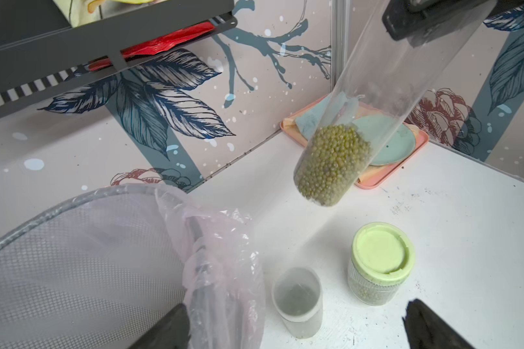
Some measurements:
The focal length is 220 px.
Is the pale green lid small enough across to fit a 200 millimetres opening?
Yes.

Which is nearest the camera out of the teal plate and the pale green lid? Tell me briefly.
The pale green lid, I think.

